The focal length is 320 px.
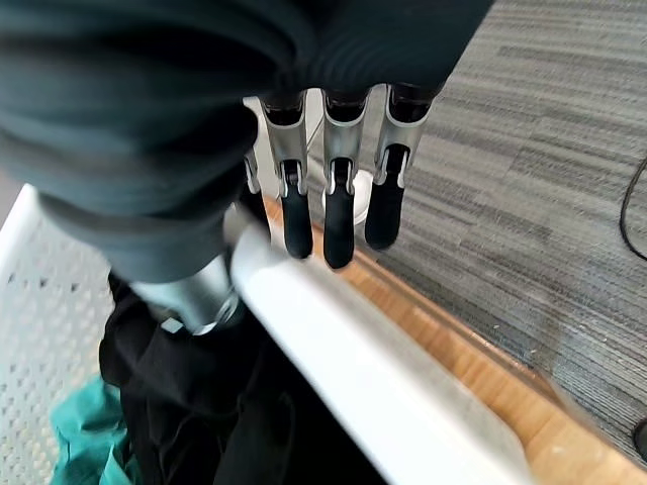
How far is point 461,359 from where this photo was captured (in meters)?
0.097

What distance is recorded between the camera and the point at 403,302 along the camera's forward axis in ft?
0.373

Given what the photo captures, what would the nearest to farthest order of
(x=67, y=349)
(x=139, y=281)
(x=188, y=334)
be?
(x=139, y=281)
(x=188, y=334)
(x=67, y=349)

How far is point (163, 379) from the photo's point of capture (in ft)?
0.441

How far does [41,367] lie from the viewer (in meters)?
0.194

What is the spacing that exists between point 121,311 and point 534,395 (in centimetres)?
16.5

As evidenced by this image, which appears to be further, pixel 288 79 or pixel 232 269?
pixel 232 269

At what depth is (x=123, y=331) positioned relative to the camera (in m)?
0.141

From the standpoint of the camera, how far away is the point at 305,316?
100mm

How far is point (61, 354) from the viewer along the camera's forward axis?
7.76 inches

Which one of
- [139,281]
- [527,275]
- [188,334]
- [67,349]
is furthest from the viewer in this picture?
[527,275]

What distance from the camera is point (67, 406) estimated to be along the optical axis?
0.681 ft

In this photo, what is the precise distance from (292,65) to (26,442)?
0.288 meters

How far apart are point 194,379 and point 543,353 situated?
1.760 ft

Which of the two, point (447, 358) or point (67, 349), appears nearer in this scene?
point (447, 358)

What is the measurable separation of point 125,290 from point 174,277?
8.9 cm

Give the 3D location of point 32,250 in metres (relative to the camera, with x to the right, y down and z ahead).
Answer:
(-0.138, -0.004, 0.160)

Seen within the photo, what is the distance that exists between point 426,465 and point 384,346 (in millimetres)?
30

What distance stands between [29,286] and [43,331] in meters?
0.033

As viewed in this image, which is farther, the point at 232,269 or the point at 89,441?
the point at 89,441

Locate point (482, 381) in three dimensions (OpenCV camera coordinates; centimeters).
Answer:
(5.1, 3.6, 9.3)

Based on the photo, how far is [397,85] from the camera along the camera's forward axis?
0.060m

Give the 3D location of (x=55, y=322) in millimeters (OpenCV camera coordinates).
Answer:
(-147, 38, 186)
